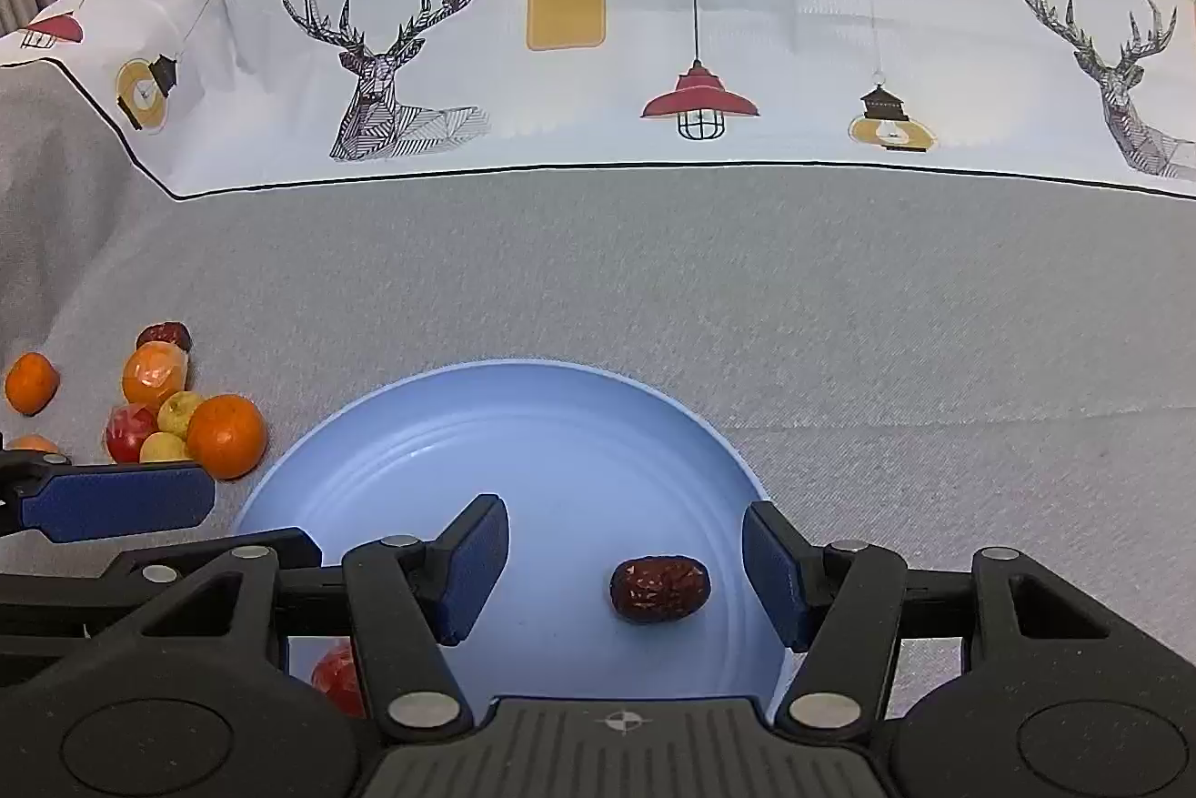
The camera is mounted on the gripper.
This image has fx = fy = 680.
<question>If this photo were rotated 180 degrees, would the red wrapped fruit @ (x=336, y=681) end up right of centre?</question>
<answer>yes</answer>
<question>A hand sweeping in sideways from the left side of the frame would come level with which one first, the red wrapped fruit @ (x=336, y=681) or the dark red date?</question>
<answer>the red wrapped fruit</answer>
